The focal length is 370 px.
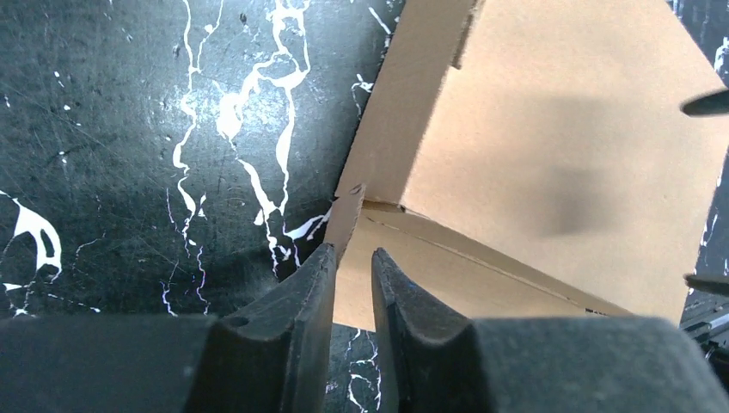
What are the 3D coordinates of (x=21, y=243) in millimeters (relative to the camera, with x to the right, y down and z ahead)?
(-128, 13, 140)

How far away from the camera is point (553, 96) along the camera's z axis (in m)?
0.177

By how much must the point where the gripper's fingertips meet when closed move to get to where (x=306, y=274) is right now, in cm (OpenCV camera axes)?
(-1.3, 0.1, -3.9)

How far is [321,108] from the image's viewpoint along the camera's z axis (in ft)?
0.626

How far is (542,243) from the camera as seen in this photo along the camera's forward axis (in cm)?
18.3

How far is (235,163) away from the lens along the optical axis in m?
0.173

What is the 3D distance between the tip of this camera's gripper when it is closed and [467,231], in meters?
0.051

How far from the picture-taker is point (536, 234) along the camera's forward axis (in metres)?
0.180

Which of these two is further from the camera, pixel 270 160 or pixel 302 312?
pixel 270 160

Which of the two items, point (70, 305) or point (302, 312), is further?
point (70, 305)

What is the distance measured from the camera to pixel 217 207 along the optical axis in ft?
0.563

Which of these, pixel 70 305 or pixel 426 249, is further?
pixel 426 249

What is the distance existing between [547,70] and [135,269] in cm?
20.7

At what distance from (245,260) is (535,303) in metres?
0.211

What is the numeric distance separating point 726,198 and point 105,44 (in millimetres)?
605

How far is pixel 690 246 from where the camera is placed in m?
0.259

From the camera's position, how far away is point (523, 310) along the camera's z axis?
10.48 inches

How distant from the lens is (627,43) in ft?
0.666

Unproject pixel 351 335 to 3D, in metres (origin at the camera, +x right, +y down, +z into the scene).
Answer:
(-0.004, 0.072, 0.211)

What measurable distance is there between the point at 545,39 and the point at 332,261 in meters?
0.142

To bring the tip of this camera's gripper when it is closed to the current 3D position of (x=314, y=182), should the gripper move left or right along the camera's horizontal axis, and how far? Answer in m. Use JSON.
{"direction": "left", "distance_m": 0.020}

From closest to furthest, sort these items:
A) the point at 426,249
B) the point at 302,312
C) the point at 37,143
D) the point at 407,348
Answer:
1. the point at 407,348
2. the point at 302,312
3. the point at 37,143
4. the point at 426,249

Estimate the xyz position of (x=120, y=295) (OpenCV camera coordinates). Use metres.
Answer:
(-0.101, 0.036, 0.157)

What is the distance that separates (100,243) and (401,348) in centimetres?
14.2

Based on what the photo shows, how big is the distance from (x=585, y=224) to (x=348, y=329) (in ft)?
0.463

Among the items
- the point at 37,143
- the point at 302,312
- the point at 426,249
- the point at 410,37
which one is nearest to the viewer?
the point at 302,312

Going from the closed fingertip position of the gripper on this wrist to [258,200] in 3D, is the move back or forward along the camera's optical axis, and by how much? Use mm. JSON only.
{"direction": "forward", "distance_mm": 30}
